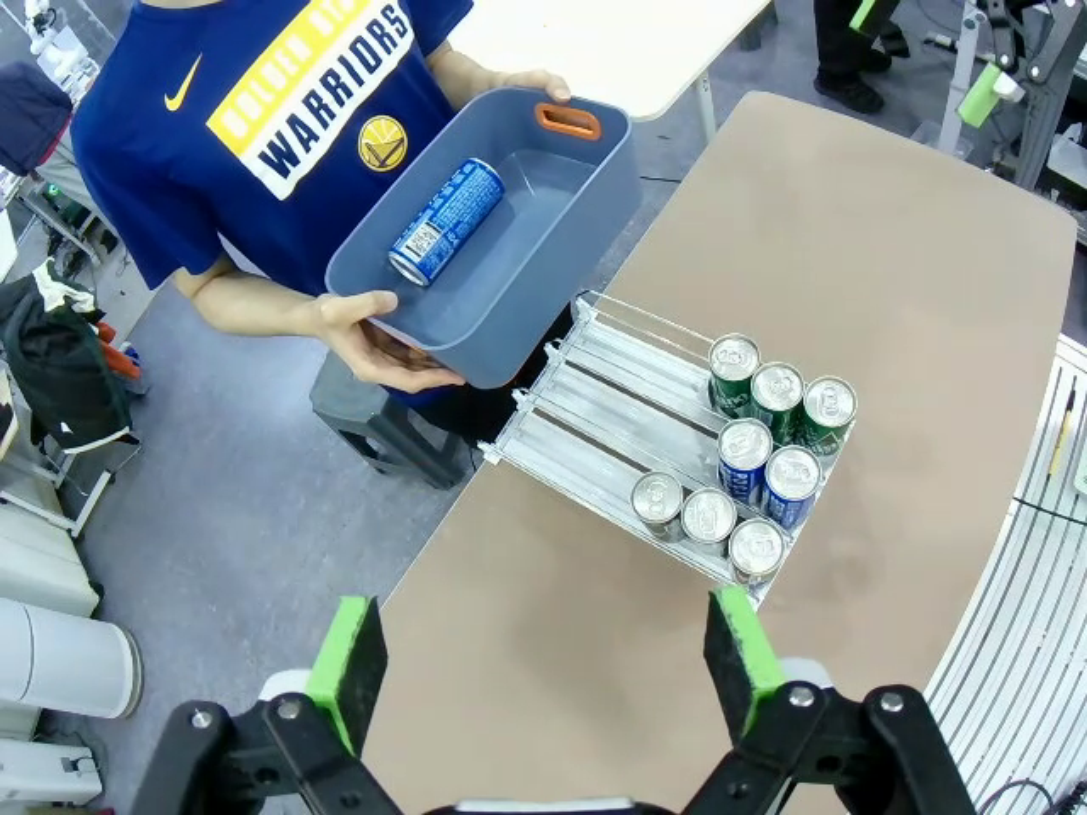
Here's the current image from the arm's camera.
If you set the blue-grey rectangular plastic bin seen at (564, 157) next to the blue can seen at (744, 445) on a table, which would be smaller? blue can
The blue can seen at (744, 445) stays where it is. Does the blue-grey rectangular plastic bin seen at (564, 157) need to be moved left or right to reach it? right
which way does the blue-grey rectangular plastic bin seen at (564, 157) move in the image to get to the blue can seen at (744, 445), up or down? down
